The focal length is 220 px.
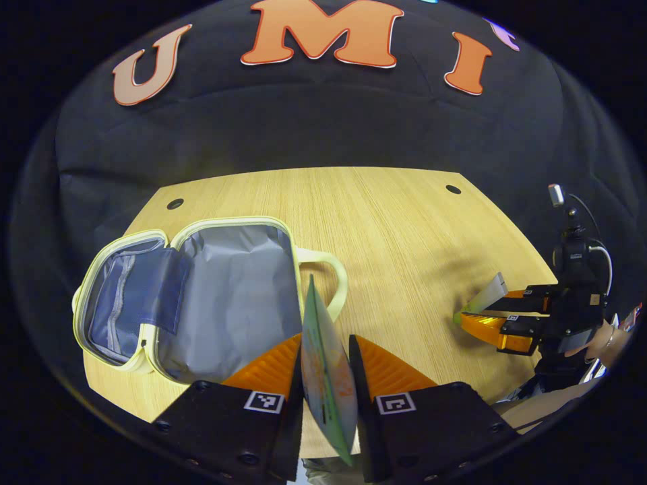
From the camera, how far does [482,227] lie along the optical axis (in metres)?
0.50

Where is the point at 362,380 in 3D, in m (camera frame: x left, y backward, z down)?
(-0.018, -0.080, 0.073)

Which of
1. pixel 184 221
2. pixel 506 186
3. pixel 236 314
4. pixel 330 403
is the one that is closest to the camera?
pixel 330 403

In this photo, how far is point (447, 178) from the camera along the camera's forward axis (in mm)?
715

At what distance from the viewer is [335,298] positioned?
26.9 cm

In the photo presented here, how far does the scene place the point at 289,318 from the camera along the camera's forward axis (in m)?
0.31

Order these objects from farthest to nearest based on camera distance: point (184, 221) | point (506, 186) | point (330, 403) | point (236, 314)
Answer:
point (506, 186) > point (184, 221) > point (236, 314) > point (330, 403)

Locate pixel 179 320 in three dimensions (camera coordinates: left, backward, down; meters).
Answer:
(0.234, -0.270, 0.141)

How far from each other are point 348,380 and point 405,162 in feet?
2.49

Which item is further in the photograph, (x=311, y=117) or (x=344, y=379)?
(x=311, y=117)

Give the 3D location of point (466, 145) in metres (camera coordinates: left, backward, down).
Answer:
(-0.525, -0.591, -0.414)

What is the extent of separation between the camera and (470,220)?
517mm

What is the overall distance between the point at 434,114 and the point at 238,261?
0.71 m

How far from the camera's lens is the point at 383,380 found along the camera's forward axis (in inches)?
3.05

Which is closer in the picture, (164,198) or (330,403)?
(330,403)

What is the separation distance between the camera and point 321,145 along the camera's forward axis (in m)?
0.59

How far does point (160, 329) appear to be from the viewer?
0.713 ft

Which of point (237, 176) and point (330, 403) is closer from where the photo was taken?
point (330, 403)

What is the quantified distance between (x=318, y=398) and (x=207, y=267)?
1.203ft

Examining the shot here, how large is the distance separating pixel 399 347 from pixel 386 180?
0.56 metres

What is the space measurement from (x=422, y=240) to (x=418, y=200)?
0.618 ft

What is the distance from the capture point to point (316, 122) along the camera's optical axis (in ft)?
1.68

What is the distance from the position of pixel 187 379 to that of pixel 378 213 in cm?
54.7
